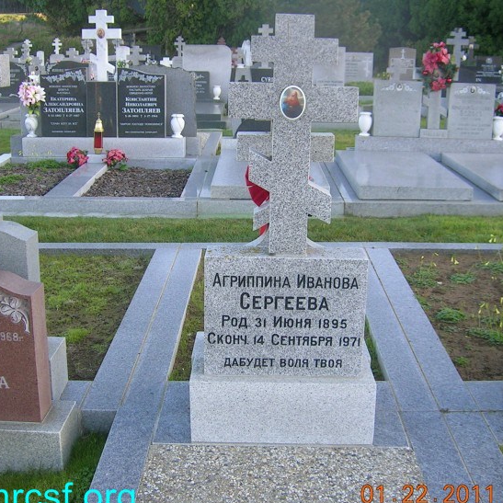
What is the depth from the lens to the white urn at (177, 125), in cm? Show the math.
Opposite edges: (177, 113), (177, 138)
Real span across the line of sight ≈ 26.7 cm
Span in pixels = 138 - 113 = 25 px
Focal length ≈ 740 px
Distance from the camera = focal length * real span / span in pixels = 740 * 26.7 / 25 = 790.3 cm
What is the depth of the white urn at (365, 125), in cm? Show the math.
Opposite edges: (365, 111), (365, 136)
Real span across the line of sight ≈ 26.7 cm
Span in pixels = 136 - 111 = 25 px
Distance from the camera = focal length * real span / span in pixels = 740 * 26.7 / 25 = 790.3 cm
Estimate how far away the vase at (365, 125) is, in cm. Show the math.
Opposite edges: (365, 111), (365, 136)
Real span across the line of sight ≈ 26.7 cm
Span in pixels = 136 - 111 = 25 px
Distance from the camera = focal length * real span / span in pixels = 740 * 26.7 / 25 = 790.3 cm
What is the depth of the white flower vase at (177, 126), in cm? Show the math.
Opposite edges: (177, 113), (177, 138)
Real span across the line of sight ≈ 26.9 cm
Span in pixels = 138 - 113 = 25 px
Distance from the camera = focal length * real span / span in pixels = 740 * 26.9 / 25 = 796.2 cm
